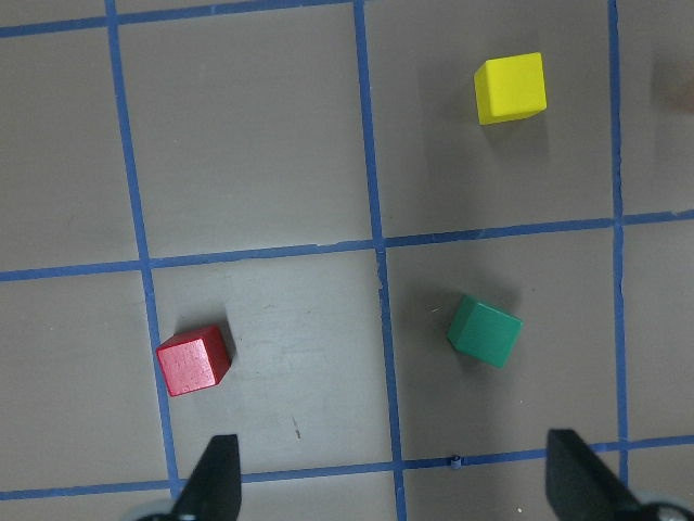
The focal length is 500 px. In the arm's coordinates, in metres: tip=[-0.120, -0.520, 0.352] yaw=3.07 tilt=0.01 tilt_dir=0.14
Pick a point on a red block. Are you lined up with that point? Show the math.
Red block: at (193, 358)
Where the gripper would land: (366, 280)
Error right in the picture ≈ -0.166 m
Error up in the picture ≈ -0.067 m
Picture right, in the arm's axes = (cos(yaw), sin(yaw)) = (cos(3.07), sin(3.07)) = (-0.997, 0.072)
Picture up, in the arm's axes = (-sin(yaw), cos(yaw)) = (-0.072, -0.997)
Move = error right × picture right + error up × picture up = -0.166 × (-0.997, 0.072) + (-0.067) × (-0.072, -0.997) = (0.170, 0.055) m
New position = tip + move = (-0.120, -0.520) + (0.170, 0.055) = (0.050, -0.465) m
Distance to move = √(0.170² + 0.055²) = 0.179 m
Lined up (within 0.02 m)? 0.179 ≥ 0.02, so no
